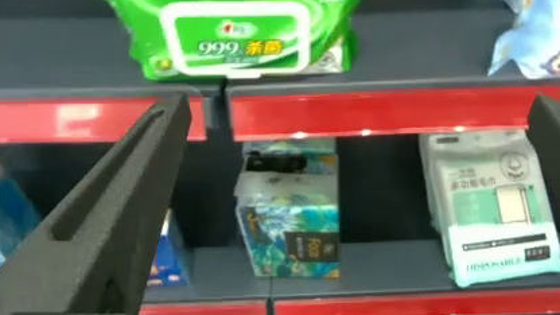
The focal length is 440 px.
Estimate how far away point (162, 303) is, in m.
0.64
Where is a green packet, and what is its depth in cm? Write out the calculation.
Location: (232, 11)
Edges: (116, 11), (353, 8)
Apparent span = sqrt((353 - 116)^2 + (11 - 8)^2) = 237 px
True span ≈ 18.9 cm
Distance = focal length * true span / apparent span = 440 * 18.9 / 237 = 35.1 cm
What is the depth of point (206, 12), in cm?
34.2
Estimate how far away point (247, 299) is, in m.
0.65
